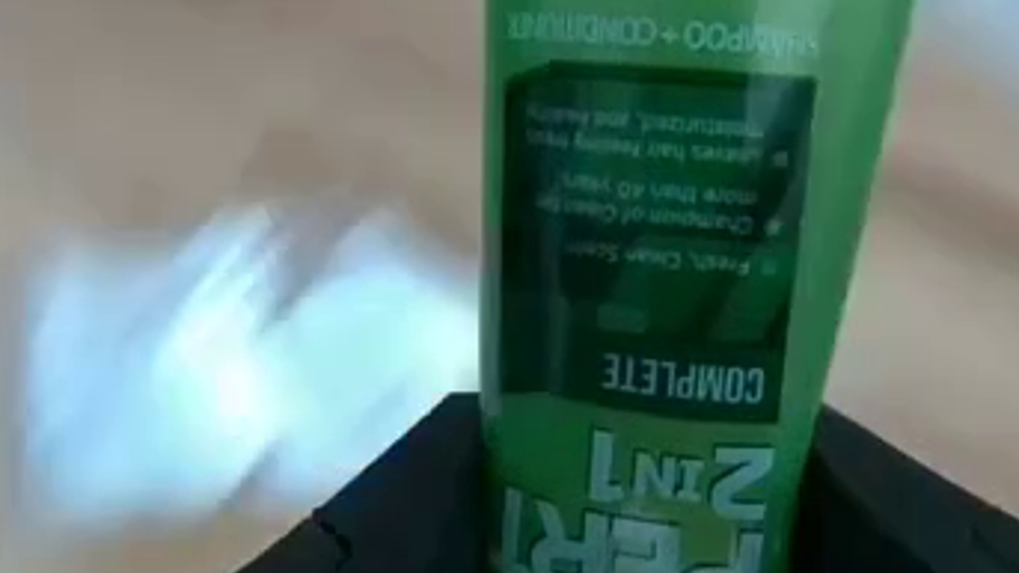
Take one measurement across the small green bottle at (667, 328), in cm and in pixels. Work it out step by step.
Physical span ≈ 3.1 cm
Edge pixels: (481, 325), (835, 331)
Span in pixels = √((835 − 481)² + (331 − 325)²) = 354 px
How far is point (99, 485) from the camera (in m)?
0.283
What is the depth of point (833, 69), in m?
0.075
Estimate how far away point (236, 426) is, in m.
0.274
